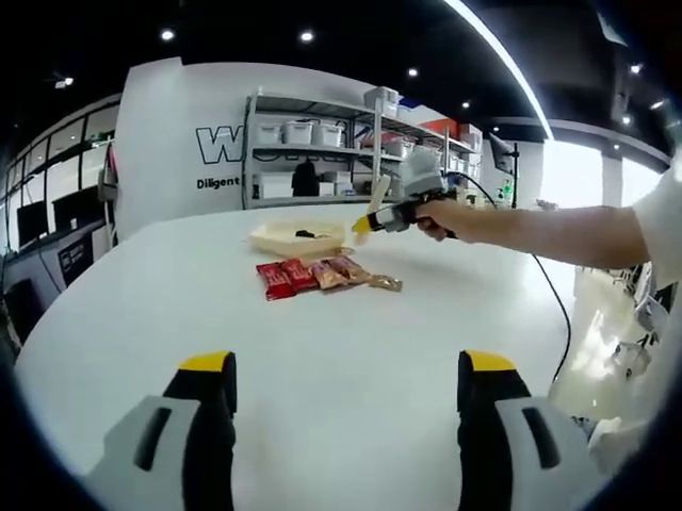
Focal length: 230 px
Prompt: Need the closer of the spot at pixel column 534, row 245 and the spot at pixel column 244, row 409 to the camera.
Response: The spot at pixel column 244, row 409, it seems.

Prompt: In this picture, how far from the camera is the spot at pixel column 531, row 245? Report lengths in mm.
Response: Around 243 millimeters.

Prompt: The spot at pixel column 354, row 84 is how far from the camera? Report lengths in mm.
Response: Roughly 2413 millimeters from the viewpoint.

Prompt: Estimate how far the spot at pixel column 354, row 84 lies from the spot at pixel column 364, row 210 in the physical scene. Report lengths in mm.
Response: I'd say 2556 millimeters.

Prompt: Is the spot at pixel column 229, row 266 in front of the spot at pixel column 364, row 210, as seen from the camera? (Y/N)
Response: Y

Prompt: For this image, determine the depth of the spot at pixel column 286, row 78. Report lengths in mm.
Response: I'd estimate 2030 millimeters.

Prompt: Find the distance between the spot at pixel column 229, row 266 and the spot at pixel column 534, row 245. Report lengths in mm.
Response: It's about 509 millimeters.

